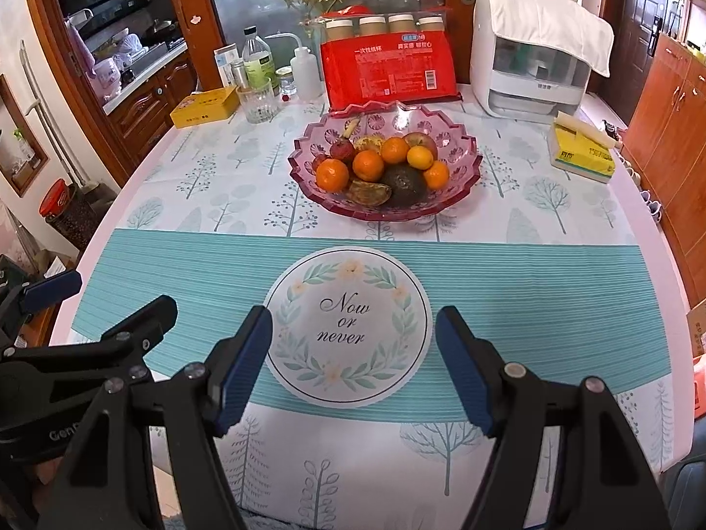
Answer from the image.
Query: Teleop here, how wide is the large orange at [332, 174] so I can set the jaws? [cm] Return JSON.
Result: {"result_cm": 4.5}
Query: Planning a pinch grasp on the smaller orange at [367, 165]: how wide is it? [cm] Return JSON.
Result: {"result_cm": 4.3}
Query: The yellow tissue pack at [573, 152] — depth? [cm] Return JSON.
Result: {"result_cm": 41.7}
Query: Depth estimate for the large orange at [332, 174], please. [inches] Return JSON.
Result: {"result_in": 15.3}
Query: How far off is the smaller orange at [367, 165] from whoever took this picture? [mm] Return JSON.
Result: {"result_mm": 395}
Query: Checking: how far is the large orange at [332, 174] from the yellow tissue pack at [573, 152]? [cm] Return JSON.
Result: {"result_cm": 43.1}
